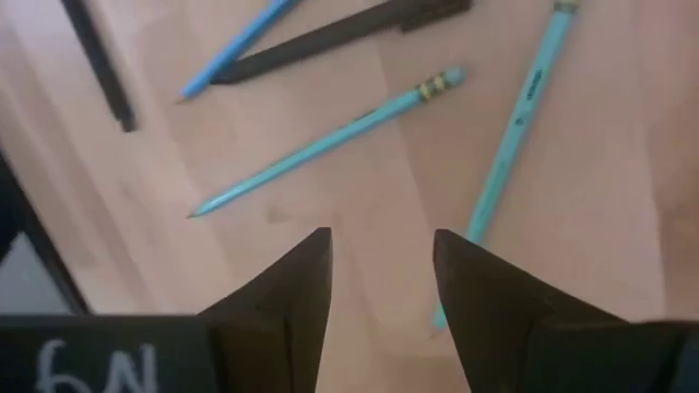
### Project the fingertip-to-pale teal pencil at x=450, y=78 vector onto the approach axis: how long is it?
About 0.065 m.

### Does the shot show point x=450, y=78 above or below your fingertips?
Point x=450, y=78 appears above the fingertips in the shot.

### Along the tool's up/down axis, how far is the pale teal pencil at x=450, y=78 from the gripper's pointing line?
0.049 m up relative to the gripper axis.

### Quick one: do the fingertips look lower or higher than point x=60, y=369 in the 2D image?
The fingertips are higher in the 2D image.

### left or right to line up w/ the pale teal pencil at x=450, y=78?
Easy: right.

